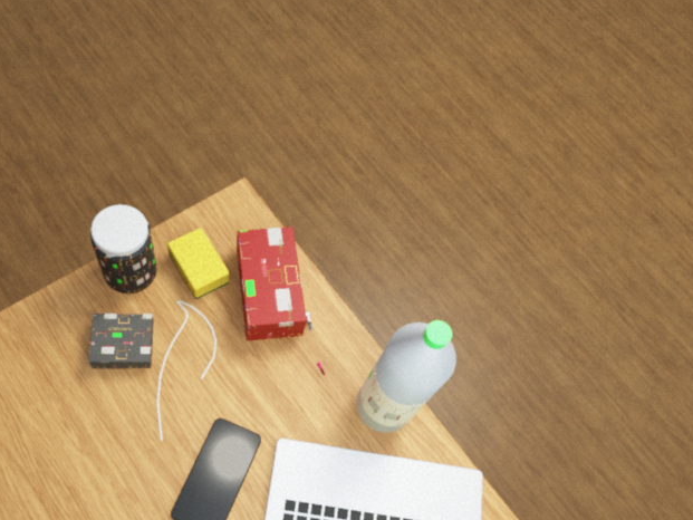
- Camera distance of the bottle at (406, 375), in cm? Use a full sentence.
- Looking through the camera, the bottle at (406, 375) is about 88 cm away.
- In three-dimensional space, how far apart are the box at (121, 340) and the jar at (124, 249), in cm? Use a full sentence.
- The direct distance between the box at (121, 340) and the jar at (124, 249) works out to 15 cm.
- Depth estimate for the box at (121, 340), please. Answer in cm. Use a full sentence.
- The depth of the box at (121, 340) is 105 cm.
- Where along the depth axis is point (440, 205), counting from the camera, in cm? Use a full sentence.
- The range from the camera to point (440, 205) is 221 cm.
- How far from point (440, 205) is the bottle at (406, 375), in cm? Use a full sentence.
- The vector from the bottle at (406, 375) to point (440, 205) has a length of 139 cm.
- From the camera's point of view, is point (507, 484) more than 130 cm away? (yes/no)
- yes
